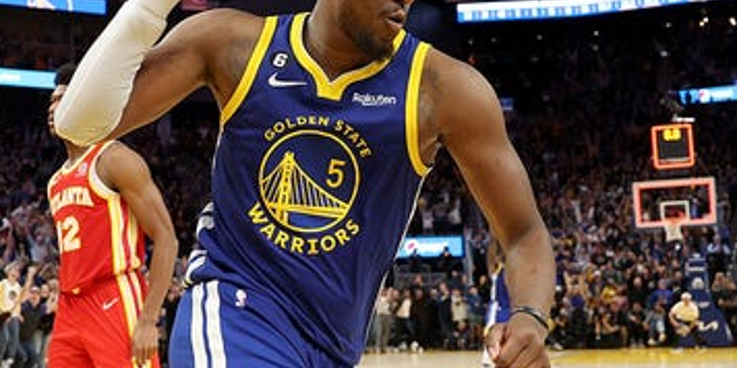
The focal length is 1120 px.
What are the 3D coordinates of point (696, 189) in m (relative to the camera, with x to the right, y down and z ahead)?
(7.42, 0.12, 25.72)

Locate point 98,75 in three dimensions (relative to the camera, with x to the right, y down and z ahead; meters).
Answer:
(-0.62, -0.25, 2.54)

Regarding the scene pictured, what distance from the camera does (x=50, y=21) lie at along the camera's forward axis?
110ft

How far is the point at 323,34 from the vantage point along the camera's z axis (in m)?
2.86

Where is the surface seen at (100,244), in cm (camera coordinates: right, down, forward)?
(-129, 29, 532)

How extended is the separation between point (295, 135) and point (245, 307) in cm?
43

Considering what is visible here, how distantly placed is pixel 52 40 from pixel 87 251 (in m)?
30.2

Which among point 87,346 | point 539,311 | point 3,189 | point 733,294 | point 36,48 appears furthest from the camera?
point 36,48

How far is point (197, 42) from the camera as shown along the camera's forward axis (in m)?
2.81

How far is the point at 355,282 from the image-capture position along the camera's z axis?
9.10 feet

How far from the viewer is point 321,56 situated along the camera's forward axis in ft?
9.28

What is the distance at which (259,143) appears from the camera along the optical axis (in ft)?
8.99

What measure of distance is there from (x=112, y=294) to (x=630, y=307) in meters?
19.2

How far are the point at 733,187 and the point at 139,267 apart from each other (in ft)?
88.0

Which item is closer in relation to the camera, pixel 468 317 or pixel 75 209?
pixel 75 209

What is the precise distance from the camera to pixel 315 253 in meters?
2.71

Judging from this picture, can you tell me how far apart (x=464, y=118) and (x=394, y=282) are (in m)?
26.7

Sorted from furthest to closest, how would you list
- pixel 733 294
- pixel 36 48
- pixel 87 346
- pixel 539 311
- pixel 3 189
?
pixel 36 48 → pixel 3 189 → pixel 733 294 → pixel 87 346 → pixel 539 311

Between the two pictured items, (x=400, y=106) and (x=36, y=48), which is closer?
(x=400, y=106)

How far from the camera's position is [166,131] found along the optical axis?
113 feet

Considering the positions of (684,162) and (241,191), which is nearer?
(241,191)

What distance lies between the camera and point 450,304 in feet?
83.4

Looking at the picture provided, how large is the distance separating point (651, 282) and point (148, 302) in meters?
20.4
